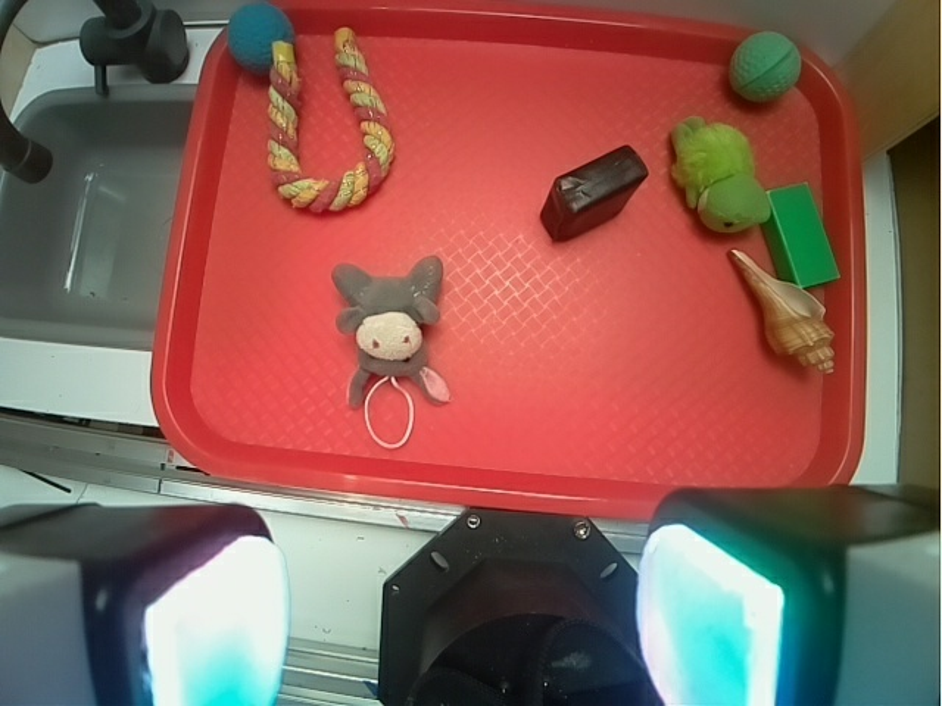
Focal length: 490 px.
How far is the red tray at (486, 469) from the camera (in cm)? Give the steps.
Real size ≈ 41.5 cm
Edges: (176, 221), (863, 290)
Size in pixels = √((863 - 176)² + (290 - 221)²) = 690 px
Depth = focal length × real size / size in pixels = 490 × 41.5 / 690 = 29.5 cm
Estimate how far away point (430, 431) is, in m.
0.284
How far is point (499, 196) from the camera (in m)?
0.297
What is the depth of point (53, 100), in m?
0.314
